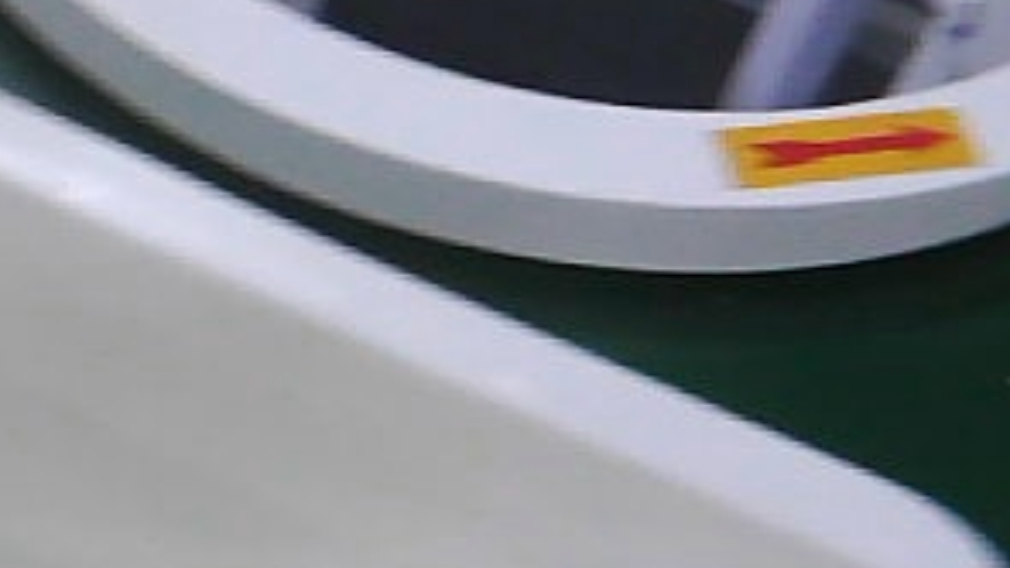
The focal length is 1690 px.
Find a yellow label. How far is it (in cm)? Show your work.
Location: (850, 145)
Opposite edges: (728, 160), (977, 137)
Size in pixels = √((977 − 728)² + (160 − 137)²) = 250 px
Actual size ≈ 8.0 cm
Depth = focal length × actual size ÷ size in pixels = 1690 × 8.0 ÷ 250 = 54.1 cm
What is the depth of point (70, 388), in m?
0.26
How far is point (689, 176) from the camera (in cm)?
49.7
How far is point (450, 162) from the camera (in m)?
0.49
